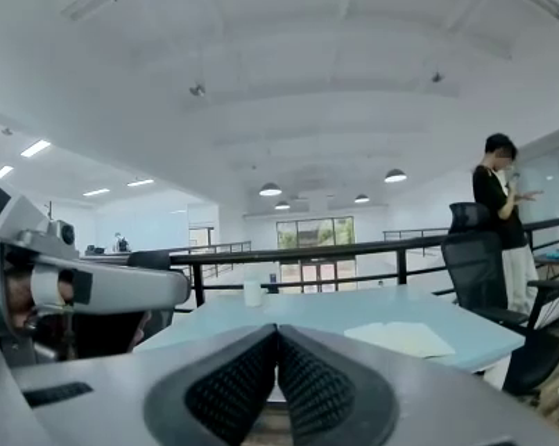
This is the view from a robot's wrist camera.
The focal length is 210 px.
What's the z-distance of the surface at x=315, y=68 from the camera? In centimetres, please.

Roughly 289.1 centimetres

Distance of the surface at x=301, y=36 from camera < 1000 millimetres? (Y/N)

N

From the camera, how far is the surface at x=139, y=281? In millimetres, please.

Roughly 117 millimetres

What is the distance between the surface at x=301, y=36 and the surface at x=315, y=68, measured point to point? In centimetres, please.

Roughly 72.1 centimetres

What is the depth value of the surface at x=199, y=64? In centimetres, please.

Roughly 251.5 centimetres

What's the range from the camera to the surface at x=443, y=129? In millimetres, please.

Roughly 3898 millimetres

